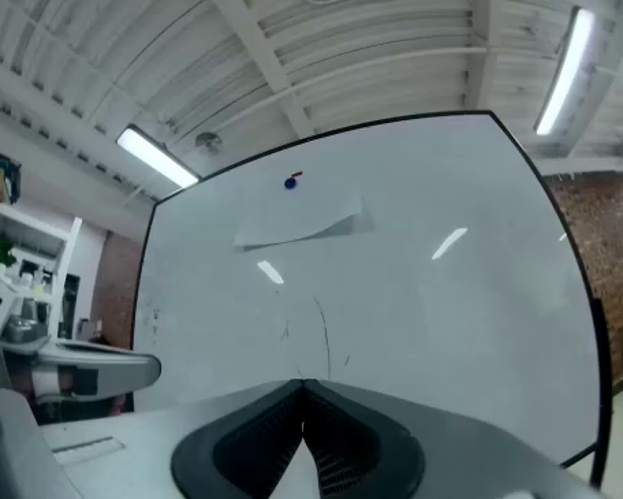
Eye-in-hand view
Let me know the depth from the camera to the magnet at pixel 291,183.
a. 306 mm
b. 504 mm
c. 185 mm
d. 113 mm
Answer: b
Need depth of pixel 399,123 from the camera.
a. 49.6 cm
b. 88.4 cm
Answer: a
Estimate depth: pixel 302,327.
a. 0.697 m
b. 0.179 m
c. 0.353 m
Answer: c
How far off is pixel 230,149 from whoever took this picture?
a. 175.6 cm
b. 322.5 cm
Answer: a
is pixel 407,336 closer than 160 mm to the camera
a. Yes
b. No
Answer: b
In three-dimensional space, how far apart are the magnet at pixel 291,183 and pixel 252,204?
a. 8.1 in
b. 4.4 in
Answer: b
